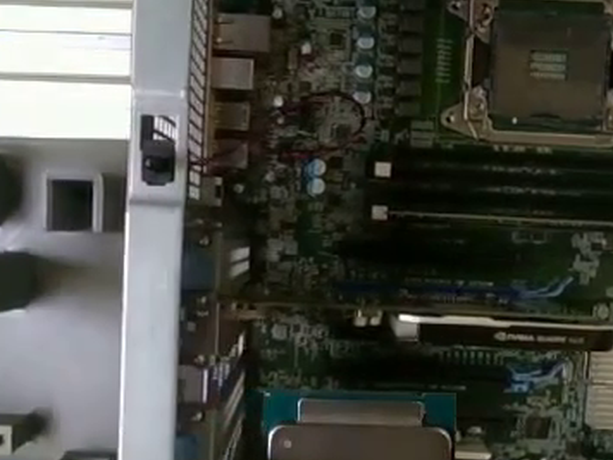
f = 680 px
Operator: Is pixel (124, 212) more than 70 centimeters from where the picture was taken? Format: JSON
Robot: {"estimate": false}
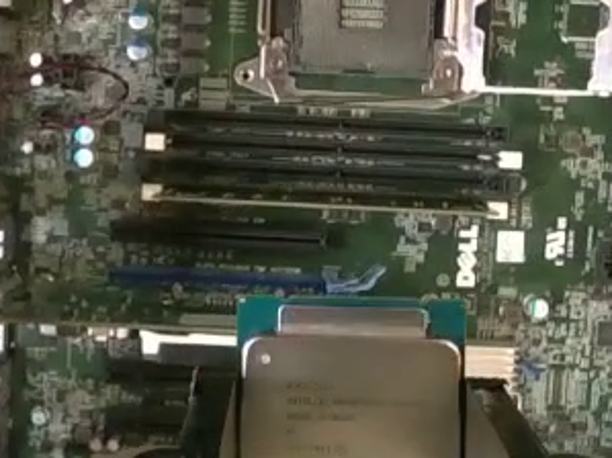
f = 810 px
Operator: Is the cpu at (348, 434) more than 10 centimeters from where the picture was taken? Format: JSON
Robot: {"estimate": true}
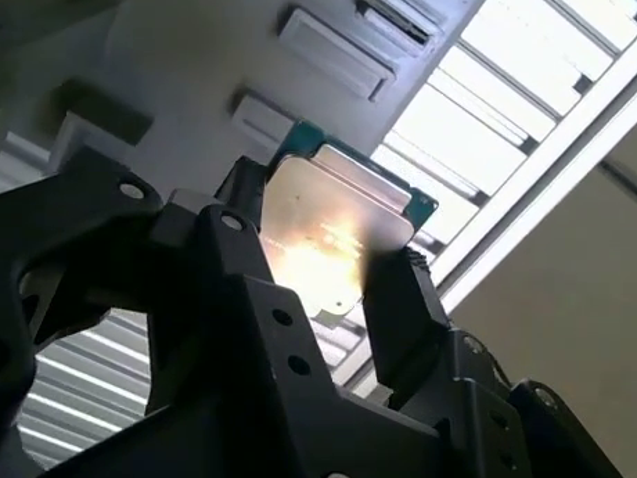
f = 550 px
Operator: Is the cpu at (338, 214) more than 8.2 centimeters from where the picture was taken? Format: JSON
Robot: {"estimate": true}
